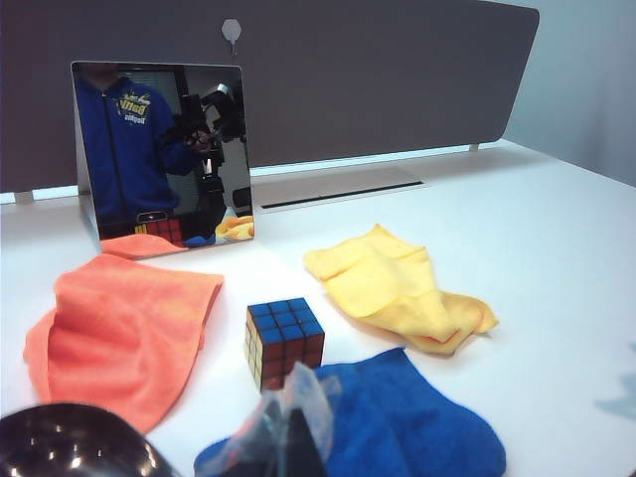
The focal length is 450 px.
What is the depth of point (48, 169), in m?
0.65
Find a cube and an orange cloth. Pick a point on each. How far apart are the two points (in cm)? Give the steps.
Cube: pixel (283, 332), depth: about 38.9 cm
Orange cloth: pixel (115, 348), depth: about 40.8 cm
Gap in the image plane: about 15.4 cm
Depth gap = 40.8 - 38.9 = 1.9 cm
Straight-line distance = sqrt(gap in the image plane^2 + depth gap^2) = sqrt(15.4^2 + 1.9^2) = 15.5 cm
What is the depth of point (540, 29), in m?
1.34
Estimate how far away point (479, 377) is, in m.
0.45
